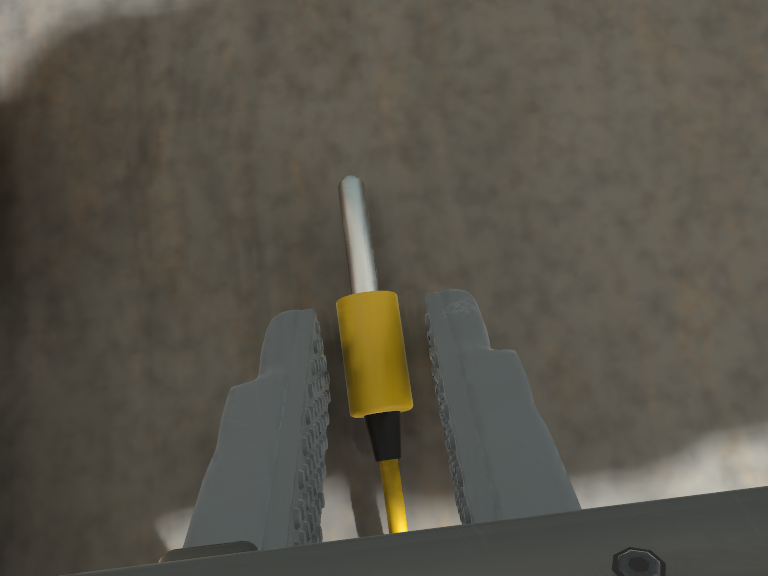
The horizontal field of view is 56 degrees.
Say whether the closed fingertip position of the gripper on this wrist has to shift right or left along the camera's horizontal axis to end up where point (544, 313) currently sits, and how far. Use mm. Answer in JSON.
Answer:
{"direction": "right", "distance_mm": 39}

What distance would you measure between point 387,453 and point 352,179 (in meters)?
0.063

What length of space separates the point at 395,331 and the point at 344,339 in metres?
0.011

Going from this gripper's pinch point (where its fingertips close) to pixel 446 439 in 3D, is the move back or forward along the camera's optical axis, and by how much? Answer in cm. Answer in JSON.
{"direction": "back", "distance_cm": 3.0}

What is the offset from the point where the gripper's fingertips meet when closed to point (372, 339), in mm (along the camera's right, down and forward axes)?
(-1, 0, -6)

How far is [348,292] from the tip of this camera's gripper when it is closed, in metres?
0.016

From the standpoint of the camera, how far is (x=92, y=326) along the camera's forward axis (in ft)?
0.575

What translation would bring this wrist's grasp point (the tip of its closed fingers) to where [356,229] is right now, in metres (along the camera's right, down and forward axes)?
(-0.004, -0.025, 0.003)

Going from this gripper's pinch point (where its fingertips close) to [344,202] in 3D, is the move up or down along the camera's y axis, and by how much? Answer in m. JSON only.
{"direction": "up", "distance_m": 0.031}

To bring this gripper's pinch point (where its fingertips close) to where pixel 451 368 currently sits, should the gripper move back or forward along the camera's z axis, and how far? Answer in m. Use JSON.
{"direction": "back", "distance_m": 0.035}

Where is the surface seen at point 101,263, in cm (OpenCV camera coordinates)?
(-6.9, -0.6, 17.9)

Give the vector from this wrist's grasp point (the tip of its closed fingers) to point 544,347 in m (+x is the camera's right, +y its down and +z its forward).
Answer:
(0.039, 0.002, 0.005)

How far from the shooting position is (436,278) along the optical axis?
17.4 centimetres

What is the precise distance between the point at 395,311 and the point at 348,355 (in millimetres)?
14

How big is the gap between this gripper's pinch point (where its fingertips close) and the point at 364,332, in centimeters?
0.7

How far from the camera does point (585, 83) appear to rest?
184 millimetres

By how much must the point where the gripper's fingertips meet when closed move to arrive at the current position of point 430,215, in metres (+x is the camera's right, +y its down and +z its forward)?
(0.013, -0.029, 0.014)

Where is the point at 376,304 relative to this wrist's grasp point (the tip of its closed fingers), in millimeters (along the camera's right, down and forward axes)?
(0, -8, -4)

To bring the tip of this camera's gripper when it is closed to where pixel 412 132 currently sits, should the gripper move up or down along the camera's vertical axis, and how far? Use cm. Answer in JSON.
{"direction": "up", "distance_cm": 5.0}

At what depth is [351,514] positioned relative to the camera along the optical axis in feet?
0.532
